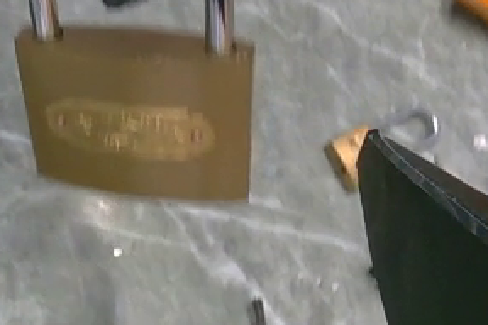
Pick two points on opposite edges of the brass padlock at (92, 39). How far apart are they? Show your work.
Real size: about 6.0 cm
Endpoints: (16, 39), (232, 39)
Apparent size = 232 - 16 = 216 px
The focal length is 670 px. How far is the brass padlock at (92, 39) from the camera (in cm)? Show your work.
Depth = focal length * real size / apparent size = 670 * 6.0 / 216 = 18.6 cm
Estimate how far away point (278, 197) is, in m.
0.363
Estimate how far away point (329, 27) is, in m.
0.407
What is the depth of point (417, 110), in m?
0.404
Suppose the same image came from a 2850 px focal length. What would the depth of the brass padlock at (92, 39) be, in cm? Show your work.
Depth = focal length * real size / apparent size = 2850 * 6.0 / 216 = 79.2 cm
